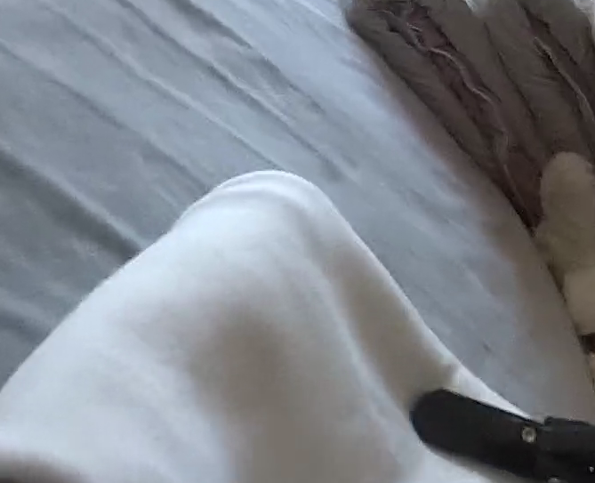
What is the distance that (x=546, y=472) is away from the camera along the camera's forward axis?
20.6 cm

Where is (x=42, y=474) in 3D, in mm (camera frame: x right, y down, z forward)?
(-42, 38, 99)

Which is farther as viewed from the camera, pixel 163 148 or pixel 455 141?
pixel 455 141

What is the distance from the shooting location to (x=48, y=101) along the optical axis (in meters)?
0.24

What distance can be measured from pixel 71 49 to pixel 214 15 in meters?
0.17

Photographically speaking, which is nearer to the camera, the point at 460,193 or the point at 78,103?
the point at 78,103

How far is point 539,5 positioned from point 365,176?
40.5 cm

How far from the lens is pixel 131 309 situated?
0.14m

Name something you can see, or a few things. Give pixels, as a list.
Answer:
- white folded cloth (241, 358)

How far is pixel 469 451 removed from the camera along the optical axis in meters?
0.21

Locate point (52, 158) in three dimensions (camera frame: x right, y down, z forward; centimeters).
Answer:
(-8.3, -3.1, 21.9)

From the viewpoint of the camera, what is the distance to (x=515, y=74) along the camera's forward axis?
75.0 centimetres

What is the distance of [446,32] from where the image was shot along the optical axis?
0.74m

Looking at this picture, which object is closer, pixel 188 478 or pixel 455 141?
pixel 188 478

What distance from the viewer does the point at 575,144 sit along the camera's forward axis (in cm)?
77.3

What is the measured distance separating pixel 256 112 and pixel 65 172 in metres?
0.18

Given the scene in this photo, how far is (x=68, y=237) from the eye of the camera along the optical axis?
201 mm

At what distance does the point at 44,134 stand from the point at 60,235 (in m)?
0.05
